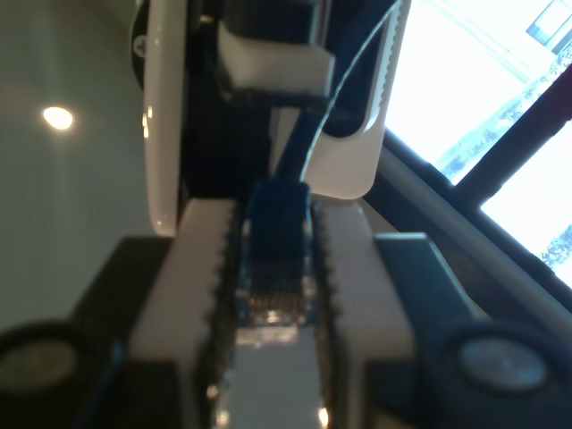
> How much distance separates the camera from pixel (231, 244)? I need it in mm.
104mm or so.
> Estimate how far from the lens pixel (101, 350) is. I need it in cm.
Somewhere near 7.0cm.
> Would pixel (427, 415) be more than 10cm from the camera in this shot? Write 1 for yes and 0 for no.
0
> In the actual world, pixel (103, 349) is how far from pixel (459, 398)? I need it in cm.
Somewhere around 4.4cm.
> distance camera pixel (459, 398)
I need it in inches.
Roughly 2.5in.
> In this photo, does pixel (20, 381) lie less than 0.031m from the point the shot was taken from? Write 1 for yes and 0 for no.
0
